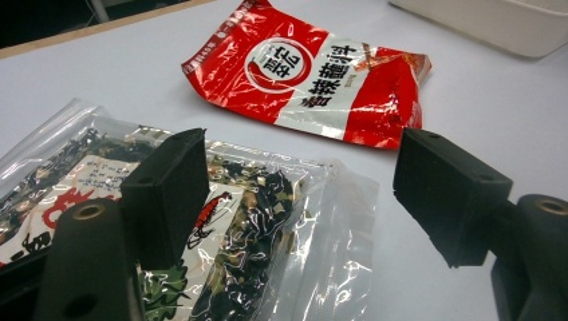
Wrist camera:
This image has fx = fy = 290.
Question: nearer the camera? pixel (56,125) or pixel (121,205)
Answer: Pixel (121,205)

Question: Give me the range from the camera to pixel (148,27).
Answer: Approximately 0.370 m

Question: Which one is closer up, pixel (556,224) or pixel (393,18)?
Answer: Pixel (556,224)

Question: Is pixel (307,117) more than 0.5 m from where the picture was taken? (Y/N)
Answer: N

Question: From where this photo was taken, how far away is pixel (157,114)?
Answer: Approximately 0.255 m

